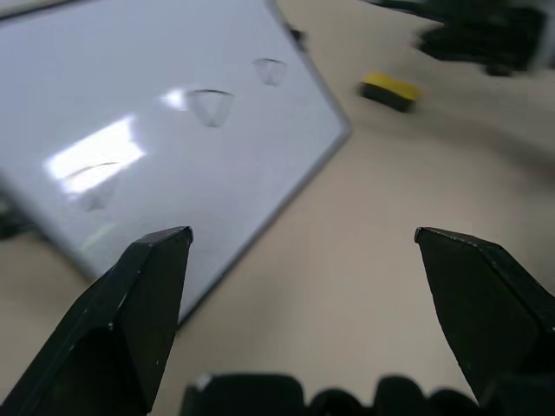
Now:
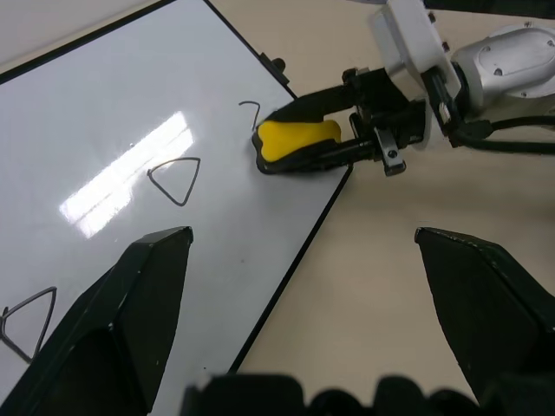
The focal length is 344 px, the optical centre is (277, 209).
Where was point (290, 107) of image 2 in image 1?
moved
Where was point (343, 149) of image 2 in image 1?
moved
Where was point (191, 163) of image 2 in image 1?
moved
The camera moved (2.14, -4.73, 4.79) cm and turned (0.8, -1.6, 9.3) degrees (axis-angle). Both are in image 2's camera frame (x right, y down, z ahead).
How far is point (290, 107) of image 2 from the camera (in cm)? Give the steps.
Same point in image 1: it moved, so can't triangulate
Depth by eye ~ 24.9 cm
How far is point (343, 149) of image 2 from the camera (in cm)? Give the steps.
Same point in image 1: it moved, so can't triangulate
Depth by eye ~ 24.1 cm
